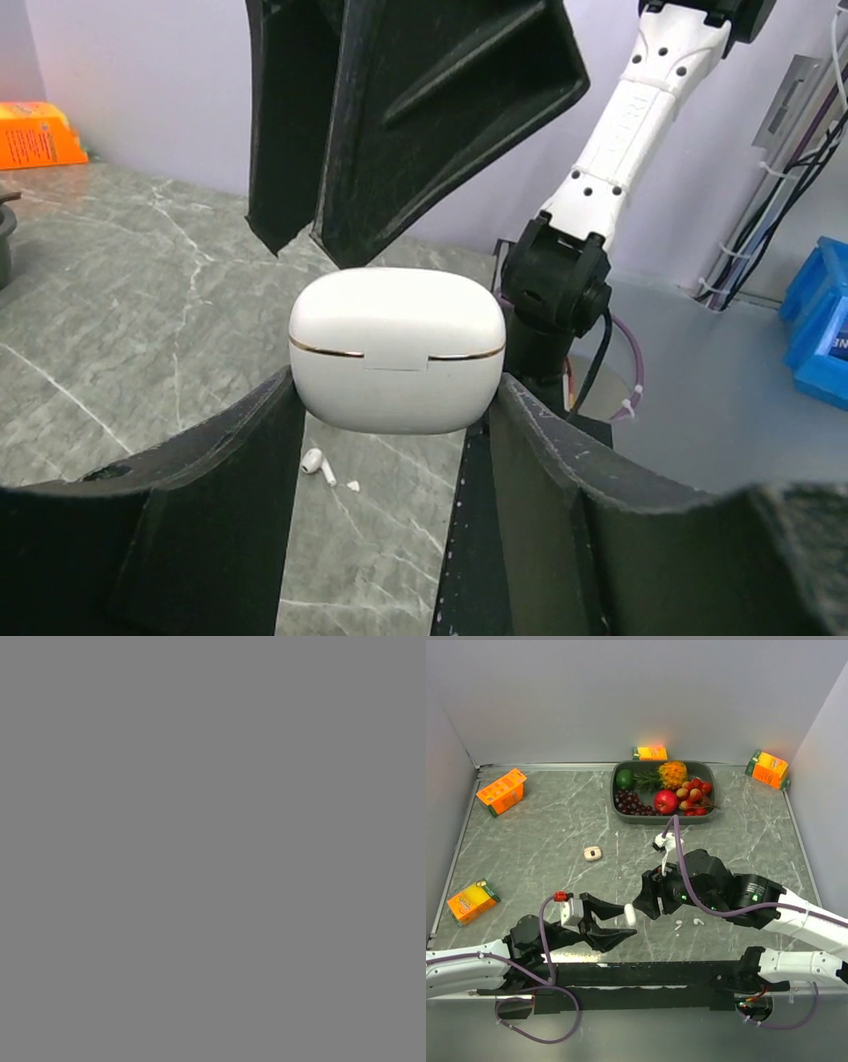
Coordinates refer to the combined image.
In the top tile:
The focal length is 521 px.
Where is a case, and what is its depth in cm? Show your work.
Position in the image: (397, 352)
Edges: (289, 351), (503, 351)
Size in pixels = 503 - 289 = 214 px
Real size: about 5.1 cm
Depth = focal length * real size / size in pixels = 521 * 5.1 / 214 = 12.4 cm
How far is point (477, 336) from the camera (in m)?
0.118
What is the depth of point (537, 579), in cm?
9.0
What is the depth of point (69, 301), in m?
0.489
